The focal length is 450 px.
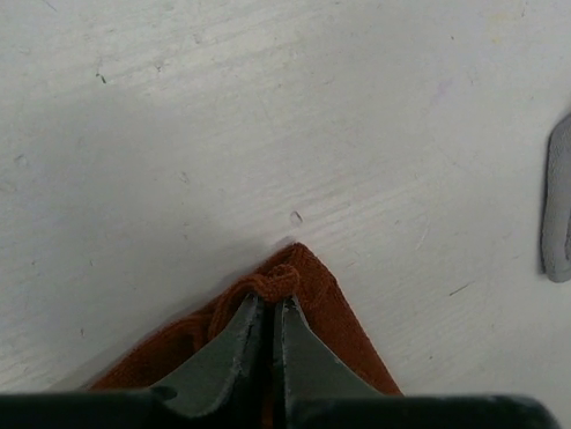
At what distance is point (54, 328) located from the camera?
14.0cm

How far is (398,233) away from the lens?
17.5 cm

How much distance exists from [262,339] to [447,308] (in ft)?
0.37

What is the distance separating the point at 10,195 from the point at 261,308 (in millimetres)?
78

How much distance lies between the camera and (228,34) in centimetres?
14.2

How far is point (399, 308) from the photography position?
182 millimetres

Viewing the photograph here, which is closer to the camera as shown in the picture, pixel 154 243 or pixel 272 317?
pixel 272 317

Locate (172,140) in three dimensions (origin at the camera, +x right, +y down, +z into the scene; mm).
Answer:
(-35, -23, 142)

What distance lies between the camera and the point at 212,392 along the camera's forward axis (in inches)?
2.82

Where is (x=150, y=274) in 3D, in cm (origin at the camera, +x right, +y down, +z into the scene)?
(-4.4, 2.0, 14.7)

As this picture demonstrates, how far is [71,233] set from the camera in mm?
137

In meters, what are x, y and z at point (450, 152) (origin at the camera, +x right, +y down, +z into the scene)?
(0.065, -0.025, 0.177)

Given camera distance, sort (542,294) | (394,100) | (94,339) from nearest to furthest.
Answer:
(94,339), (394,100), (542,294)

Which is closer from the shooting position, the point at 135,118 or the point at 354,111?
the point at 135,118

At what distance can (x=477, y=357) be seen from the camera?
202mm

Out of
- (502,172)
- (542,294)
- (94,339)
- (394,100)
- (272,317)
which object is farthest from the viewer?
(542,294)

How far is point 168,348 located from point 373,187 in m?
0.09

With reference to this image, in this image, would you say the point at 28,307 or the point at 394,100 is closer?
the point at 28,307

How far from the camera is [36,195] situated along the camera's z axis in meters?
0.13

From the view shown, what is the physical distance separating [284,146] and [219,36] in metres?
0.04

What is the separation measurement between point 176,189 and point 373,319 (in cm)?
9.3

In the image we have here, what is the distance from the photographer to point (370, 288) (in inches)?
6.91

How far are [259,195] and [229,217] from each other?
1.3 centimetres
